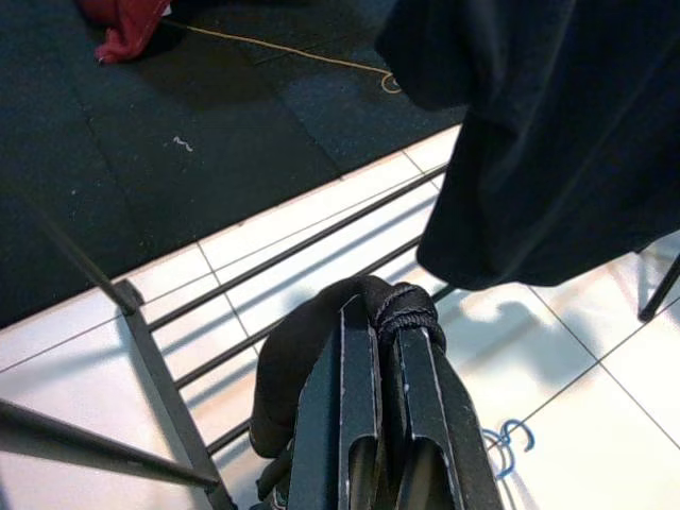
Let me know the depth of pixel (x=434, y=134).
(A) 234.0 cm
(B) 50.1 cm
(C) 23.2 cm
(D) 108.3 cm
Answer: (D)
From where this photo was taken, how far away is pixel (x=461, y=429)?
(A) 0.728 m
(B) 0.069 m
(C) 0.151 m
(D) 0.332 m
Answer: (B)
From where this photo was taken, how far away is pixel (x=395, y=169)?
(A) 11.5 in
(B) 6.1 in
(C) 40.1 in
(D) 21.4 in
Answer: (C)
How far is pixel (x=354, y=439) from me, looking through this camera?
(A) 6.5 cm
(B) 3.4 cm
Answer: (A)
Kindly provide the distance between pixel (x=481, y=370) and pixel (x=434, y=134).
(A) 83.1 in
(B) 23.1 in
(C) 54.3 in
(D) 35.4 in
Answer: (B)
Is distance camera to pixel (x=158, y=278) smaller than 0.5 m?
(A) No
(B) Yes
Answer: (A)
